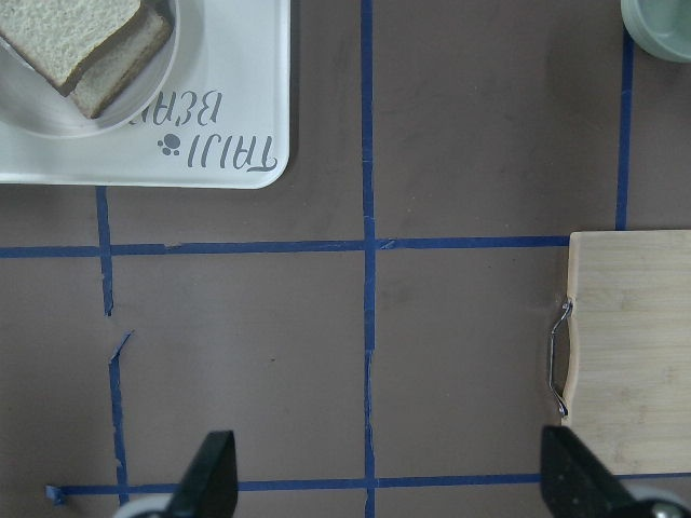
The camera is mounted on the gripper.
Depth aside, aligning with the bread @ column 58, row 35 needs a move of 23 centimetres to the left and 21 centimetres up.
Along the tool axis, the bread @ column 58, row 35 sits beyond the tool tip by 24 centimetres.
